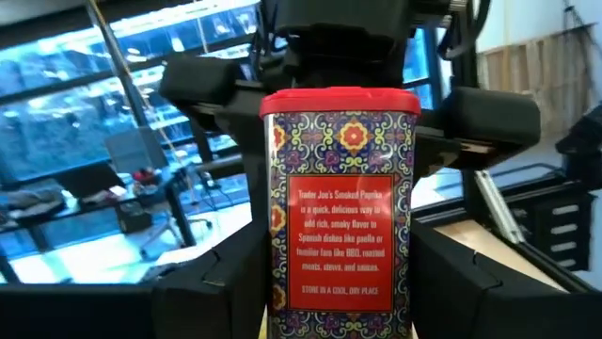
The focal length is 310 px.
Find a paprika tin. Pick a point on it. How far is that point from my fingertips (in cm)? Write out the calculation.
Where the fingertips would meet: at (332, 225), depth ≈ 11.0 cm
Paprika tin: at (340, 201), depth ≈ 8.2 cm
Ahead = object depth - fingertip depth = 8.2 - 11.0 = -2.8 cm
Right of the fingertips ≈ 0.0 cm
Down from the fingertips ≈ -1.1 cm
Total distance = √(ahead² + right² + down²) = √((-2.8)² + 0.0² + (-1.1)²) = 3.0 cm
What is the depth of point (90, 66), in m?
2.959
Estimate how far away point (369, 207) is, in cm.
8.2
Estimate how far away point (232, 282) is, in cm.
6.1
